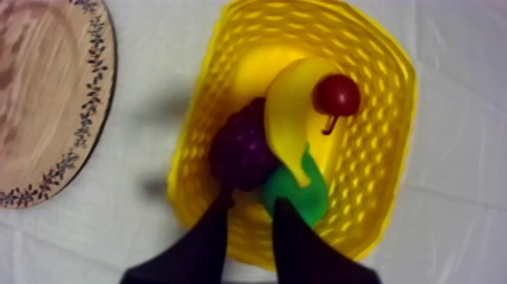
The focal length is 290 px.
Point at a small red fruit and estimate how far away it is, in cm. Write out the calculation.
Position in the image: (336, 94)
Edge pixels: (319, 82), (345, 115)
Apparent size = √((345 − 319)² + (115 − 82)²) = 42 px
Actual size ≈ 4.1 cm
Depth = focal length × actual size ÷ apparent size = 290 × 4.1 ÷ 42 = 28.3 cm
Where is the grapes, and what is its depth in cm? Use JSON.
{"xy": [241, 151], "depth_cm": 25.1}
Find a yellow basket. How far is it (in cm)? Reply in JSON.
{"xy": [392, 91], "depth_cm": 25.7}
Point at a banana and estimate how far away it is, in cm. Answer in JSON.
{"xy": [291, 113], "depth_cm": 24.1}
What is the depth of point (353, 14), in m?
0.221
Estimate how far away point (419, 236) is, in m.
0.340
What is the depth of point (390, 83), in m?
0.256
